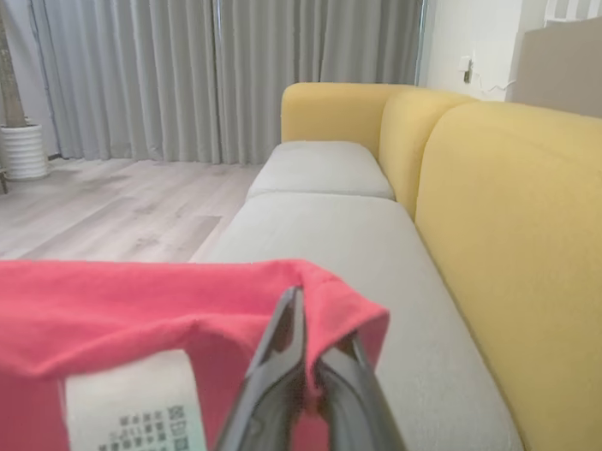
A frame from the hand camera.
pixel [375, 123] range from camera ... 253 centimeters.
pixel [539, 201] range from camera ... 59 centimeters.
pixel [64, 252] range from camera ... 182 centimeters.
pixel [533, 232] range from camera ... 59 centimeters.
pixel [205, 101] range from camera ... 349 centimeters.
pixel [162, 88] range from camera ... 349 centimeters.
